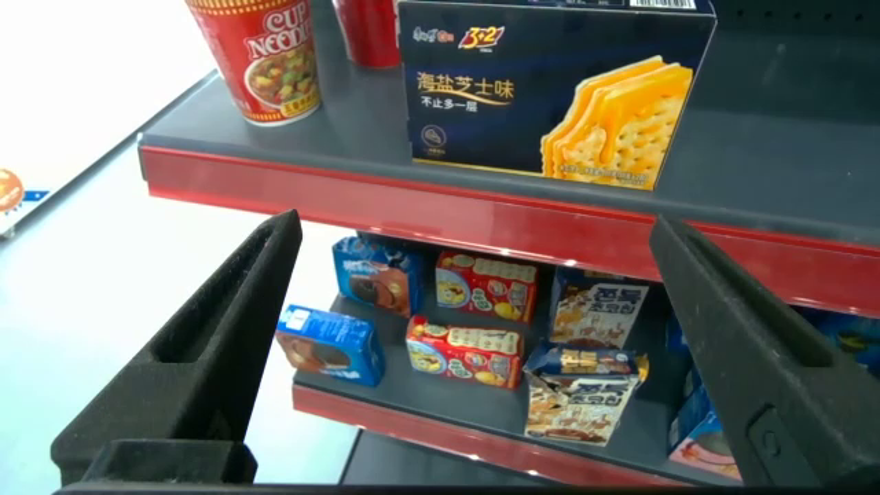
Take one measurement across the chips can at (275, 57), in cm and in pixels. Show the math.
Physical size ~ 6.6 cm
Opposite edges: (217, 64), (313, 53)
Size in the image = sqrt((313 - 217)**2 + (64 - 53)**2) = 97 px
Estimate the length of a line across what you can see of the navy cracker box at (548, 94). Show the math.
Physical size ~ 15.4 cm
Opposite edges: (407, 94), (688, 94)
Size in the image = 688 - 407 = 281 px
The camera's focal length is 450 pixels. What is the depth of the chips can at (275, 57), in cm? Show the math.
Depth = focal length * physical size / size in the image = 450 * 6.6 / 97 = 30.6 cm
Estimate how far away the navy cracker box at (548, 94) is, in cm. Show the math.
Depth = focal length * physical size / size in the image = 450 * 15.4 / 281 = 24.7 cm
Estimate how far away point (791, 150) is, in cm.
27.8
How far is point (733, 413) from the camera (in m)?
0.091
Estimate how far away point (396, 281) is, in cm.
64.1
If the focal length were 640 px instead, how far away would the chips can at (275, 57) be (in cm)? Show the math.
Depth = focal length * physical size / size in the image = 640 * 6.6 / 97 = 43.5 cm
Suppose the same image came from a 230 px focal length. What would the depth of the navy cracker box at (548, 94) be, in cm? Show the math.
Depth = focal length * physical size / size in the image = 230 * 15.4 / 281 = 12.6 cm
